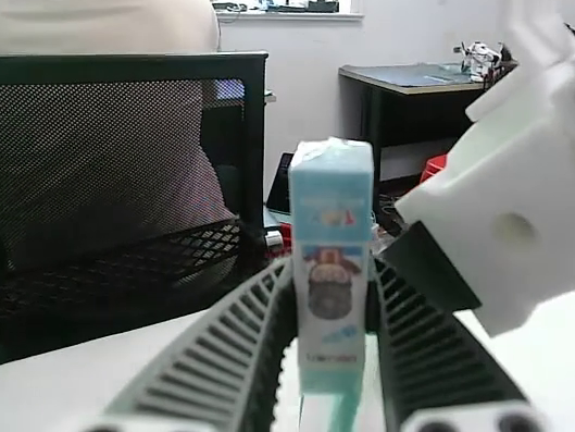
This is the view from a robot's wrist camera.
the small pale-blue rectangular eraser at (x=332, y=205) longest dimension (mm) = 64
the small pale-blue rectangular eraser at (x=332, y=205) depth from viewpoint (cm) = 11
